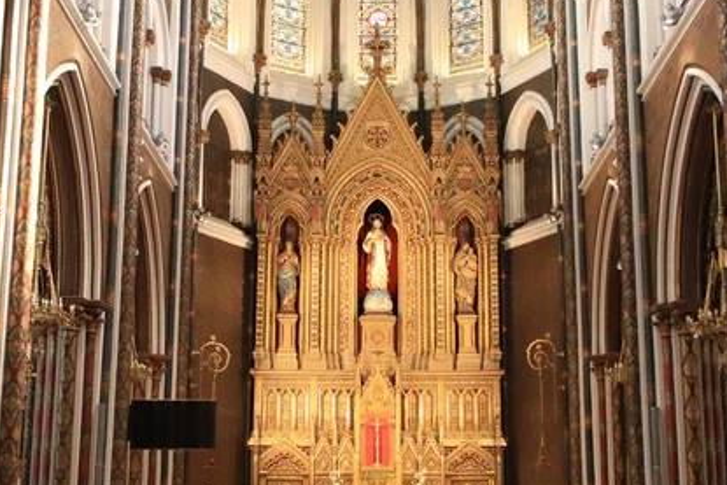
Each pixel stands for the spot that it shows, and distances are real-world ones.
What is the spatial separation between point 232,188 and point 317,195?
2.31 metres

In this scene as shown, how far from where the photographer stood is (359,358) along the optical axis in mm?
29350

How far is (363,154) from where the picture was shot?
31.0m

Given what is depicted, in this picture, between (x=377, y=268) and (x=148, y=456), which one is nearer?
(x=148, y=456)

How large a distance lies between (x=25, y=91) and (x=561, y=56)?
1556 cm

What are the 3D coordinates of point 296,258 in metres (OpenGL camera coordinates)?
(-1.69, -0.40, -30.53)

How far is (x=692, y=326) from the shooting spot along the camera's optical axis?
17.9m

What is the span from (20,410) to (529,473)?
16300mm

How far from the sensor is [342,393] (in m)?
29.1

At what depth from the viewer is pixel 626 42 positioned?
22.2m

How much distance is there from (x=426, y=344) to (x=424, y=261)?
2.14 meters

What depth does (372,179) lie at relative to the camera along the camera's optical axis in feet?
102

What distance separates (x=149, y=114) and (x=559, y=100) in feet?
31.1

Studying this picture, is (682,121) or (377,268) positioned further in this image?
(377,268)

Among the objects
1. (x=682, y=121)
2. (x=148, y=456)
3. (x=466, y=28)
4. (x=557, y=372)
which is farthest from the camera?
(x=466, y=28)

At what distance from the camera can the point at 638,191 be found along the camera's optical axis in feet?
68.5

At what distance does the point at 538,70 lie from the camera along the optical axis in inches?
1218

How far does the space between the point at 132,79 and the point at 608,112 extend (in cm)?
1019

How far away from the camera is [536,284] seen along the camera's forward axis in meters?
29.5

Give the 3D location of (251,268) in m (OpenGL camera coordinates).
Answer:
(-2.85, -0.67, -30.66)

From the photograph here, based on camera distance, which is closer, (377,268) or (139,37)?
(139,37)

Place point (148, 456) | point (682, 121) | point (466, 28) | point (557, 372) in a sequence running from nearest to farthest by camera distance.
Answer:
point (682, 121) < point (148, 456) < point (557, 372) < point (466, 28)

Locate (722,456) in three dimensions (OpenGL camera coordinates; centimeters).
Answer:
(575, -342, -1903)
